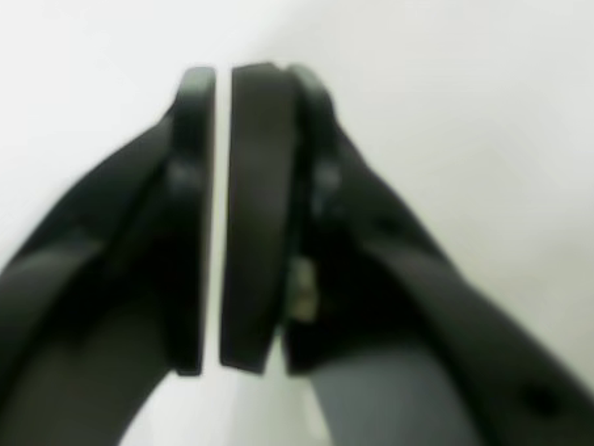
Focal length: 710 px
Question: From the camera, how far is the point at (19, 371)?
[1] 11cm [2] 6cm
Answer: 2

Question: How far into the scene is the point at (590, 214), counting from the camera?
[1] 39cm [2] 166cm [3] 80cm [4] 19cm
Answer: 4

Question: How far is the point at (498, 182) from me, looking through this camera?
[1] 11cm [2] 29cm [3] 18cm
Answer: 3

Question: How much distance lies between the point at (285, 434) and the point at (550, 198), point to point?
[1] 16cm [2] 9cm
Answer: 2

